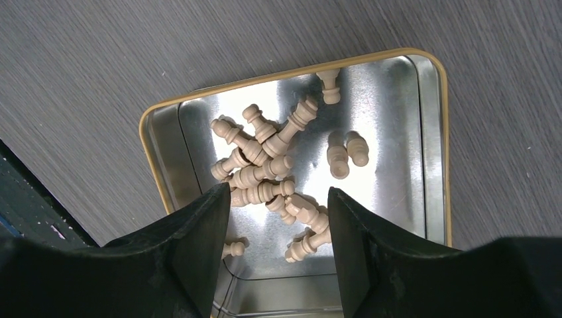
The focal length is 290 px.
The camera is separated from pixel <549, 130> by 8.0in.
The distance from the camera to pixel <252, 30> is 8.0in.
Looking at pixel <91, 238> and pixel <406, 233>, what sits nearer the lens is pixel <406, 233>.
As the crow flies, pixel <91, 238> to pixel <22, 186> is 3.2in.
The z-distance from the camera to pixel <520, 110> is 7.9in.
The camera is separated from pixel <22, 186> by 11.0in.
The z-distance from the camera to pixel <407, 114> is 8.3in.
The estimated distance from pixel <406, 233> to pixel <549, 130> is 7.7in.
